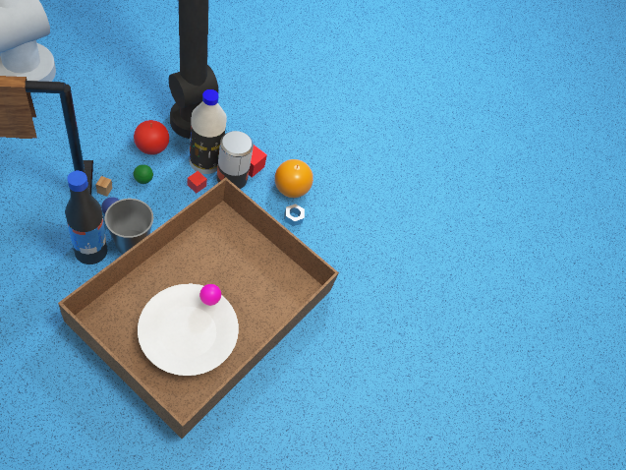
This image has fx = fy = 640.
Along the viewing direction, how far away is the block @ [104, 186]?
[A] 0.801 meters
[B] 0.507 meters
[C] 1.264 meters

C

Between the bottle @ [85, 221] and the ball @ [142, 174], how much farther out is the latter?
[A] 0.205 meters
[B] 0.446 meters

A

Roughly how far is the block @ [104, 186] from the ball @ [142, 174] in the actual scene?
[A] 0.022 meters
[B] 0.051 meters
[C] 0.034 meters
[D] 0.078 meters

D

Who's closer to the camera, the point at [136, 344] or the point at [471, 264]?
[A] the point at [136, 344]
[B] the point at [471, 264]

A

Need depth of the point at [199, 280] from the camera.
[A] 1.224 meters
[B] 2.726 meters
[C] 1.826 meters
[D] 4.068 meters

A

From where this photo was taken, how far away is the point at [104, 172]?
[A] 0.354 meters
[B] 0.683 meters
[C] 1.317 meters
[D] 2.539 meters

C

